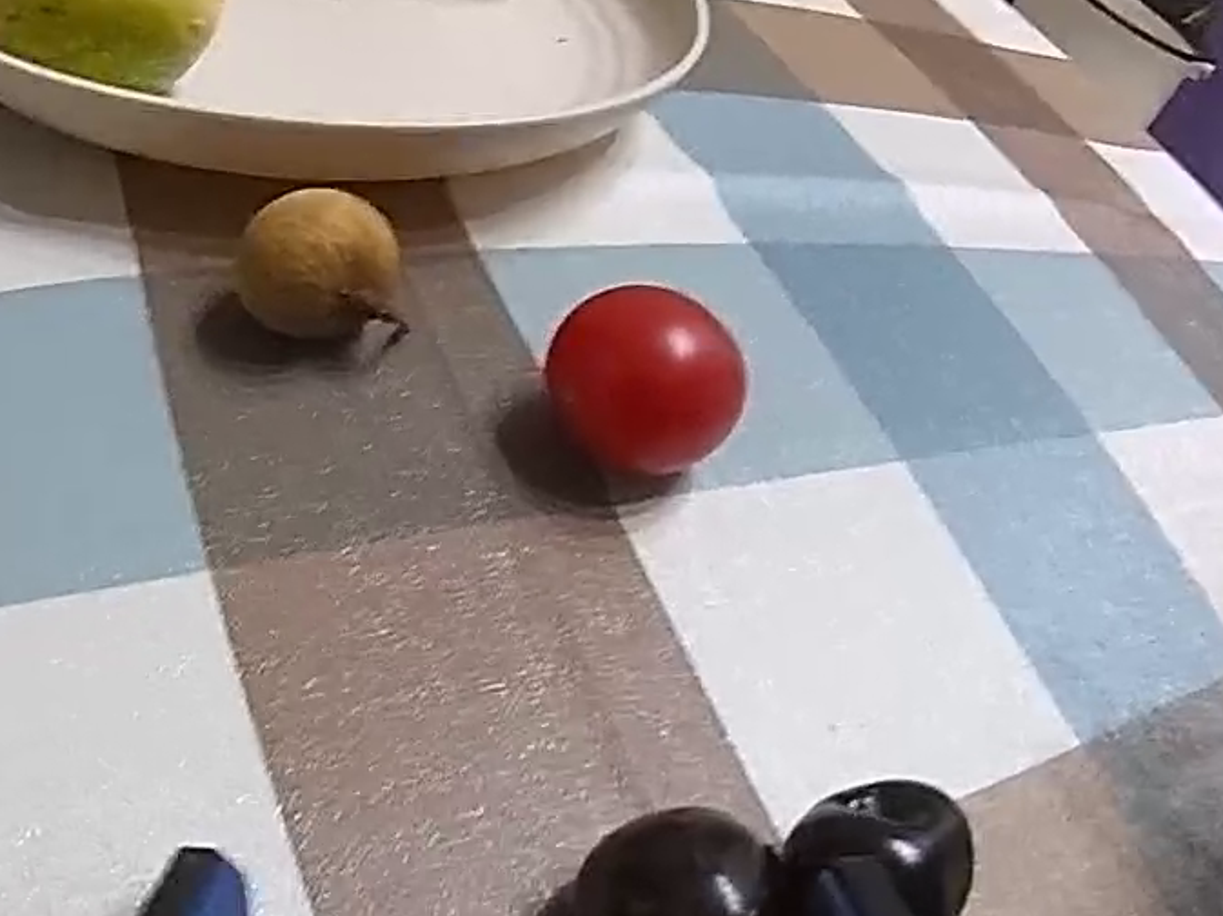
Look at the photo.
Q1. If the red tomato at x=642, y=366 were moved halfway toward the small tan fruit at x=318, y=260, would it then be right of the small tan fruit at x=318, y=260 in the camera's view?
A1. Yes

Q2. In a horizontally mirrored copy of this shot, the small tan fruit at x=318, y=260 sits on which side of the red tomato at x=642, y=366, left or right?
A2. Right

